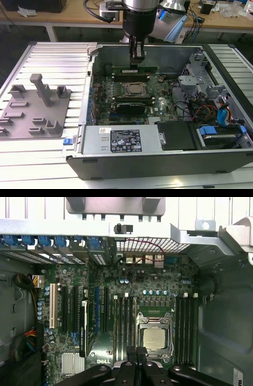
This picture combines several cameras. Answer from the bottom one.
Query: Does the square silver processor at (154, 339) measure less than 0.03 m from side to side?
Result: no
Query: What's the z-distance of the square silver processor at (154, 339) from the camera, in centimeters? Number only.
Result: 30.9
